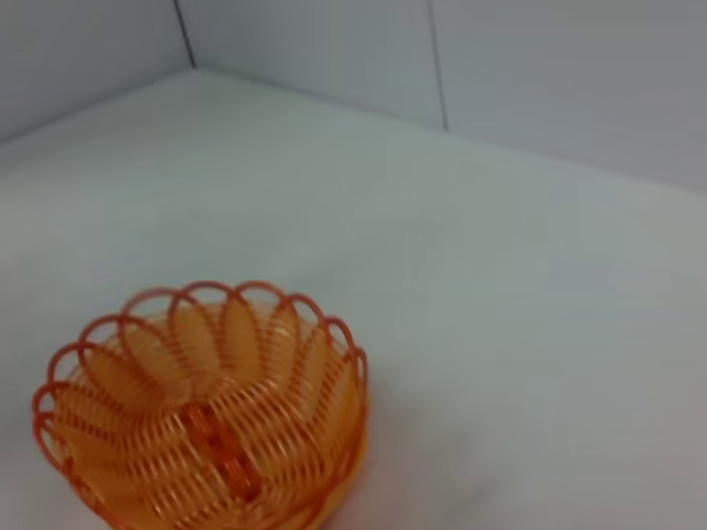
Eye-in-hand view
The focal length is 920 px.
Does the surface at <660, 264> appear closer to the camera than the basket at <203, 445> in this picture? (yes/no)
If it isn't there, say 'NOT_FOUND'. No
Between the surface at <136, 383> and the surface at <524, 81>, what's closest to the camera? Reply in plain English. I'd say the surface at <136, 383>.
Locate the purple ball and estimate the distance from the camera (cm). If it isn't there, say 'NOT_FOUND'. NOT_FOUND
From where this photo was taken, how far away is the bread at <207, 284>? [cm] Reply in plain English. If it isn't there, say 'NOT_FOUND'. NOT_FOUND
